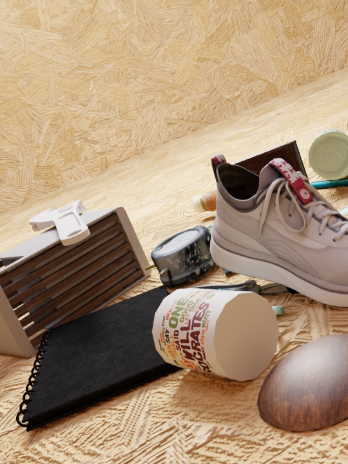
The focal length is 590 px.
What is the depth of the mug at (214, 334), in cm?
54.3
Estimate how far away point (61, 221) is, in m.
0.829
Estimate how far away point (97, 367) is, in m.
0.659
